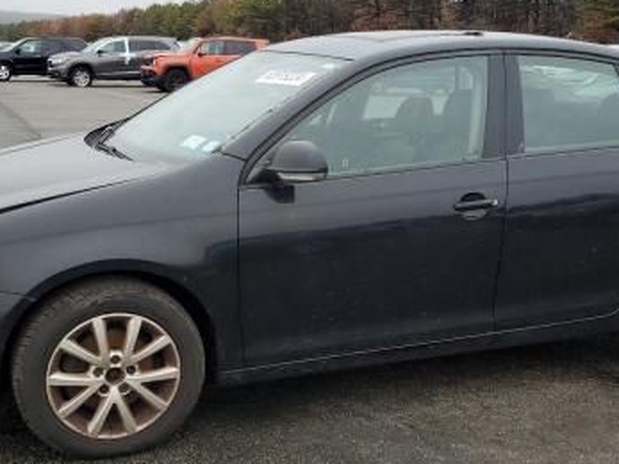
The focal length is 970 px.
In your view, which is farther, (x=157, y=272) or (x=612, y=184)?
(x=612, y=184)

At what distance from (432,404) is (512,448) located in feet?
1.72

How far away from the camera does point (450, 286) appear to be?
4031 millimetres

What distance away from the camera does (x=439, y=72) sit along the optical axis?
4167mm

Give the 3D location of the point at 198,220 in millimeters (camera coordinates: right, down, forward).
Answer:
(-409, -41, 3612)

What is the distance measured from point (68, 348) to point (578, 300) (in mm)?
2265

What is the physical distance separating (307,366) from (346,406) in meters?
0.40

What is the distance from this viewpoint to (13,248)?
11.2 ft

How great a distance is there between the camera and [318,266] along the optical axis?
12.4ft

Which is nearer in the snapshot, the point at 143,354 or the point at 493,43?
the point at 143,354

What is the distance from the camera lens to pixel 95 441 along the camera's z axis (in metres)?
3.56

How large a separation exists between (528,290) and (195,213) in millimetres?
1543

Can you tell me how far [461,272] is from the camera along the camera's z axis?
13.3 feet

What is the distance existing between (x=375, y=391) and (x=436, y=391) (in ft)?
0.91

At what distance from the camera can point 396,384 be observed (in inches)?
175

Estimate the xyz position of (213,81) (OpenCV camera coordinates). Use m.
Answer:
(-0.47, -0.73, 4.79)

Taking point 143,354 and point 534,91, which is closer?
point 143,354

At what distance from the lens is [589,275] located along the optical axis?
14.2 feet

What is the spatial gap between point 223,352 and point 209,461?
42 centimetres

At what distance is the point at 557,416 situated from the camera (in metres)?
4.10

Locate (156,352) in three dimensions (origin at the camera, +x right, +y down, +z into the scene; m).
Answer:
(-0.57, 0.45, 3.61)
